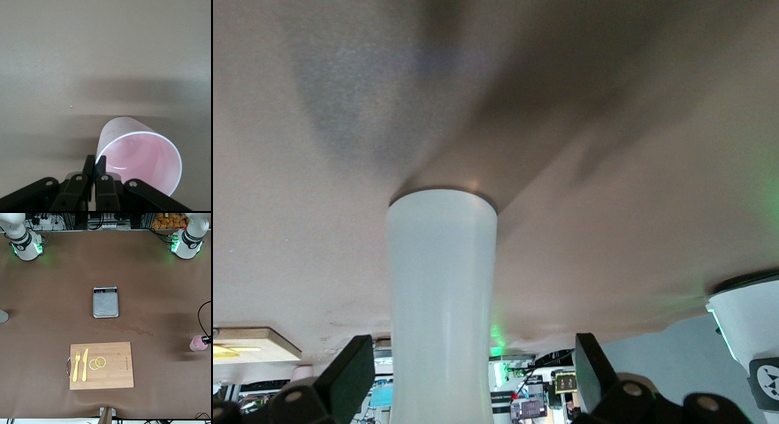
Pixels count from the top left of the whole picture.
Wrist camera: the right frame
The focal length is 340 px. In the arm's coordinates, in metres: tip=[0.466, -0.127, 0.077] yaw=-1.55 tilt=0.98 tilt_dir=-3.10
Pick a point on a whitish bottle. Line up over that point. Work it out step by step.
Whitish bottle: at (443, 319)
Spot straight below the gripper: (472, 190)
Error right in the picture ≈ -0.017 m
Error up in the picture ≈ -0.016 m
Picture right, in the arm's axes = (cos(yaw), sin(yaw)) = (cos(-1.55), sin(-1.55)) = (0.021, -1.000)
Picture up, in the arm's axes = (-sin(yaw), cos(yaw)) = (1.000, 0.021)
Move = error right × picture right + error up × picture up = -0.017 × (0.021, -1.000) + (-0.016) × (1.000, 0.021) = (-0.016, 0.017) m
New position = tip + move = (0.466, -0.127) + (-0.016, 0.017) = (0.450, -0.110) m
Length of the move = √((-0.016)² + 0.017²) = 0.023 m
Lined up already (within 0.02 m)? 0.023 ≥ 0.02, so no
